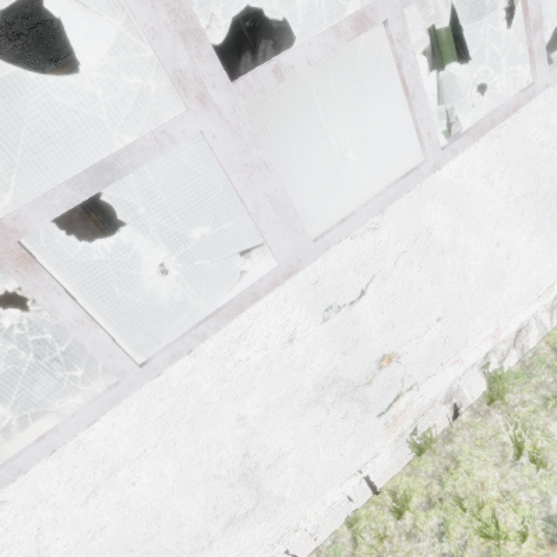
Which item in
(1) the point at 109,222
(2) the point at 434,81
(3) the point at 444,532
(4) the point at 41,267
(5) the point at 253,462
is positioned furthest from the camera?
(2) the point at 434,81

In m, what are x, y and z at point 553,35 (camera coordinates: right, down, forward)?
(7.75, -6.82, 11.87)

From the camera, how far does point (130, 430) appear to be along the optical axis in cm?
313

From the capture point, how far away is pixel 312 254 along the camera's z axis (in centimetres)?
331

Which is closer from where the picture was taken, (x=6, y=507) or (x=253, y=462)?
(x=6, y=507)

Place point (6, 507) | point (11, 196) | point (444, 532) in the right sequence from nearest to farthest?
1. point (6, 507)
2. point (444, 532)
3. point (11, 196)

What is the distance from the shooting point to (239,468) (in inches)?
144

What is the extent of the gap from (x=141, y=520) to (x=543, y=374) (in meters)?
4.15

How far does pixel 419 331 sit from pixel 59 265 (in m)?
7.24

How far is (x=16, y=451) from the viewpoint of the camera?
9.78 feet

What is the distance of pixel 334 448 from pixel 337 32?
336 cm

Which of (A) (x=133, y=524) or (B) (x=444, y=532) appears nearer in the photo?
(A) (x=133, y=524)

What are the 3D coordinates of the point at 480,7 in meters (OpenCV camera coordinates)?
(5.92, -7.87, 12.52)

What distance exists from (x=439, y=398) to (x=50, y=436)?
3.45 metres

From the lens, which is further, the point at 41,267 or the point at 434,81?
the point at 434,81

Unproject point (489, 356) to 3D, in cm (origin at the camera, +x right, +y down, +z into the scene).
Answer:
(225, 83, 452)

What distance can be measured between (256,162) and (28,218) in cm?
131

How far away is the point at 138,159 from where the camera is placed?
8.62 feet

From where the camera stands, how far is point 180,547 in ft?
12.0

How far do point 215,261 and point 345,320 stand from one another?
685 centimetres

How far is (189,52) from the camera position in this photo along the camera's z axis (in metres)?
2.55

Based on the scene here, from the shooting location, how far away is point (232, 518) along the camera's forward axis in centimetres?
380

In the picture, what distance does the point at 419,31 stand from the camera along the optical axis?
33.6 ft
